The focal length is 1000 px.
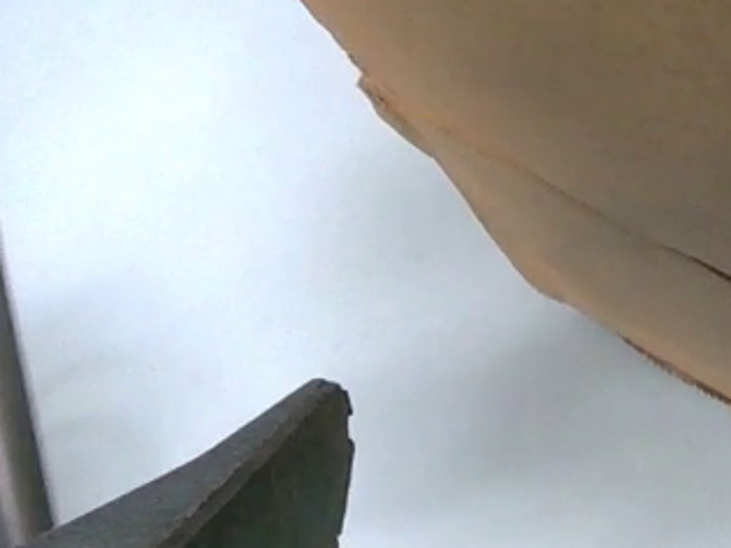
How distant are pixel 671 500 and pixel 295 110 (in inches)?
5.52

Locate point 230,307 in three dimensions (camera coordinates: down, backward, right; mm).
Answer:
(9, -263, -32)

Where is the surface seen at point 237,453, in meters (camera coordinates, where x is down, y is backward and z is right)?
(0.020, -0.114, -0.013)

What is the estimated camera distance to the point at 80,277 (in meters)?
0.28

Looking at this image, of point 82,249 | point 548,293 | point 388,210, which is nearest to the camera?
point 548,293

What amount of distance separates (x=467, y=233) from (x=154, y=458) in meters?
0.10

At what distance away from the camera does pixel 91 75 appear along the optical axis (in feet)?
0.98

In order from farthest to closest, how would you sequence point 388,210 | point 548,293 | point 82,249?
point 82,249
point 388,210
point 548,293

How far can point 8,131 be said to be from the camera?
30.2cm

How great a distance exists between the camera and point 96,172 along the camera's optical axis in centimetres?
28.8

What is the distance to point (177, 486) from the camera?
0.10 meters

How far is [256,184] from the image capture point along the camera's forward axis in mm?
271

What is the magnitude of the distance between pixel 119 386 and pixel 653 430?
13.5 cm

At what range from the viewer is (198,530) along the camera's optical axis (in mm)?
92

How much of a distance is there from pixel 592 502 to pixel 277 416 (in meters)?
0.11

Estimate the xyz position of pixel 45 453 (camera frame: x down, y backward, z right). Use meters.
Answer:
(0.045, -0.269, -0.078)

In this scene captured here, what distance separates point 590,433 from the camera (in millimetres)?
224

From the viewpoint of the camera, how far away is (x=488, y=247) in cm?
24.4

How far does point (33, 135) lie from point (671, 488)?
0.653 feet

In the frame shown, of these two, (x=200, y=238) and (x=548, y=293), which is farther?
(x=200, y=238)

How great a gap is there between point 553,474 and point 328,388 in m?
0.10

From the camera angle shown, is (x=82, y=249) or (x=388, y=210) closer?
(x=388, y=210)
